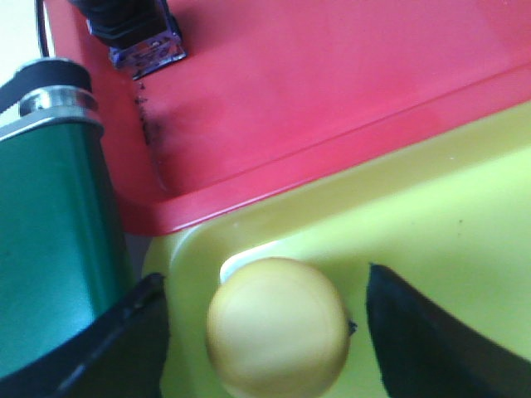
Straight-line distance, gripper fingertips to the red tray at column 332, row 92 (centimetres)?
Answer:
12.5 cm
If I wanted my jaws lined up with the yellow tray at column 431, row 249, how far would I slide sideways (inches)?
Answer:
2.8 in to the right
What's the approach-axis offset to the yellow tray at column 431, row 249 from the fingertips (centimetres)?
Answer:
6.2 cm
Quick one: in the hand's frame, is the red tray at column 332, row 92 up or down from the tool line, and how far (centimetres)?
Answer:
4.4 cm up
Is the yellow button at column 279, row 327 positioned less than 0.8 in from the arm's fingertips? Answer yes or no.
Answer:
Yes
